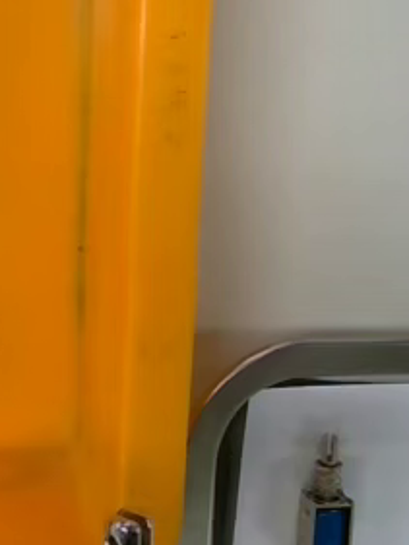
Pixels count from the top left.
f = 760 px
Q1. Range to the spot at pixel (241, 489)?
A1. 26.2 centimetres

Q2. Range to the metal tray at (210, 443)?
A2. 22.7 centimetres

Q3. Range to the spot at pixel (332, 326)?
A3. 26.1 centimetres

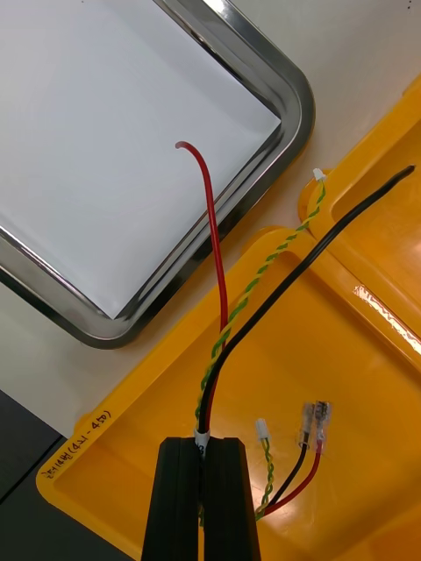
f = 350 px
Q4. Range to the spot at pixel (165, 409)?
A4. 33.5 centimetres

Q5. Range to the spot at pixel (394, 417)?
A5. 32.3 centimetres

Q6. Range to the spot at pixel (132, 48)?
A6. 24.8 centimetres

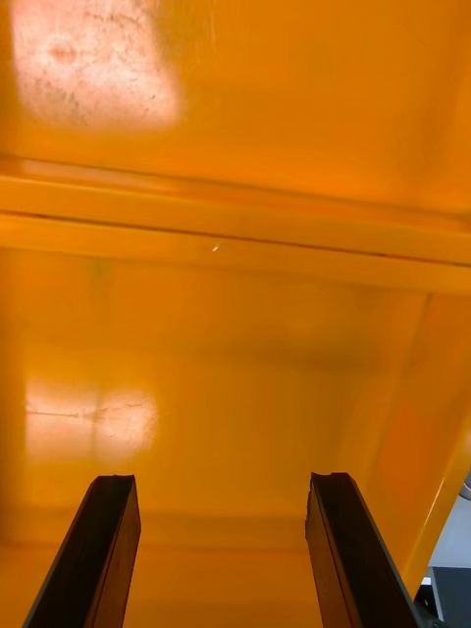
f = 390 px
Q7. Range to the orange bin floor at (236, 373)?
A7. 27.5 centimetres

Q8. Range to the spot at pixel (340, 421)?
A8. 29.6 centimetres

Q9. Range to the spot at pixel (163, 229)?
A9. 17.6 centimetres

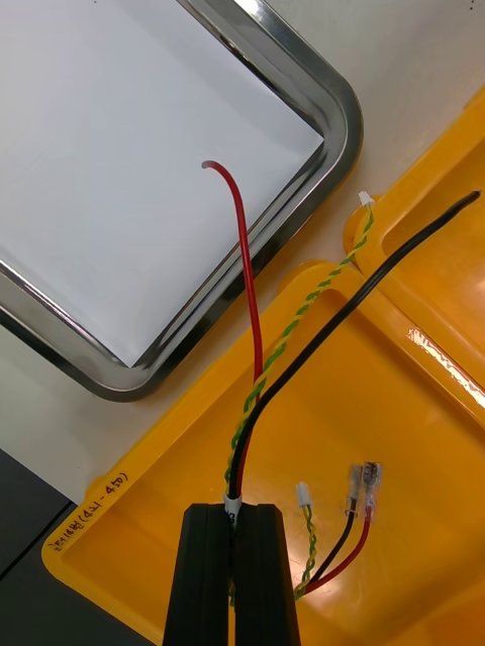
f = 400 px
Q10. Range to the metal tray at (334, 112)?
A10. 22.9 centimetres

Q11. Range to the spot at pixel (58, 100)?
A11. 25.8 centimetres

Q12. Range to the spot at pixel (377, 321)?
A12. 22.4 centimetres

